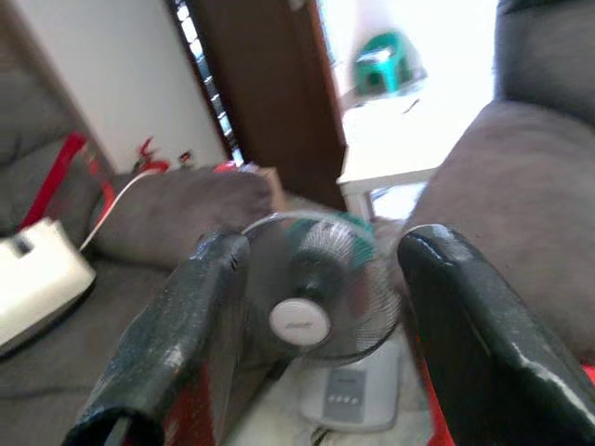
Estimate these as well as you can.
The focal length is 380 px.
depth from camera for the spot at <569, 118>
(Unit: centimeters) ~80.5 centimetres
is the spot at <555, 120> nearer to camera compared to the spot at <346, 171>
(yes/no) yes
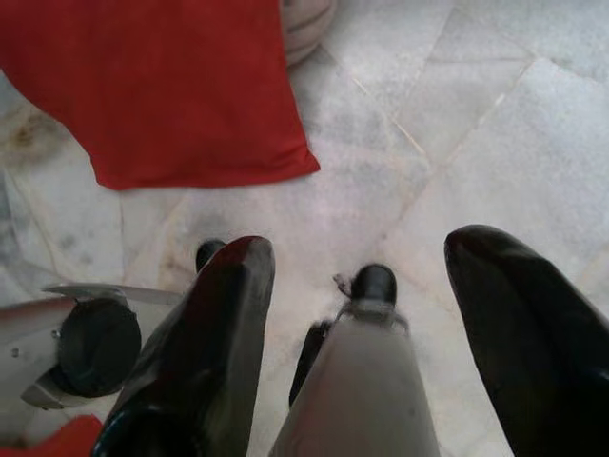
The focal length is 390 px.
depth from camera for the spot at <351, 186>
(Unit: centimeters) ~62.5 centimetres
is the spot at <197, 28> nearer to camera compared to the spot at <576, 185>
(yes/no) yes
